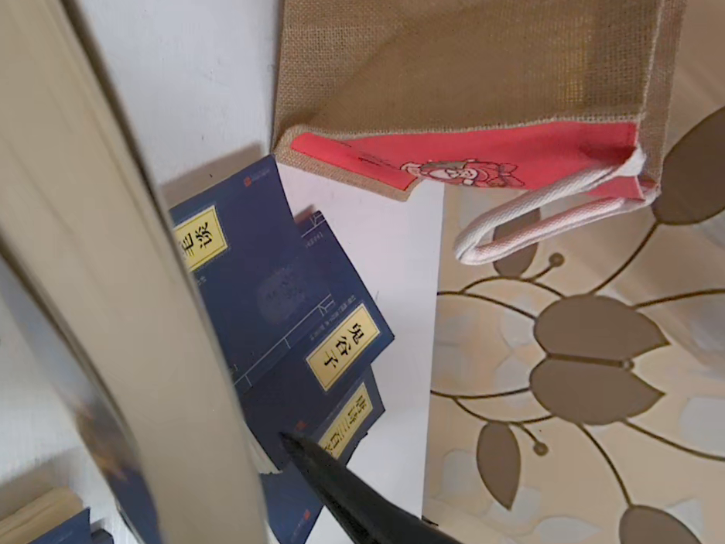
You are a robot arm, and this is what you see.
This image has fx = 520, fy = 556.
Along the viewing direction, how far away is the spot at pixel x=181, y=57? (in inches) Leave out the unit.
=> 13.3
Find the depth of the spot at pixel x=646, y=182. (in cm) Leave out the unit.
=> 51.3
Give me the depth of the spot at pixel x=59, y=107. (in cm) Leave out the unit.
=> 5.8
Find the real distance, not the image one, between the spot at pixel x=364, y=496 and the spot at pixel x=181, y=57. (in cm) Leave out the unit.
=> 28.6
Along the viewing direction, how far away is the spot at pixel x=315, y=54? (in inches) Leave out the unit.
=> 16.4
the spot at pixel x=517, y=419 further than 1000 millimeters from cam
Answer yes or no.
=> no
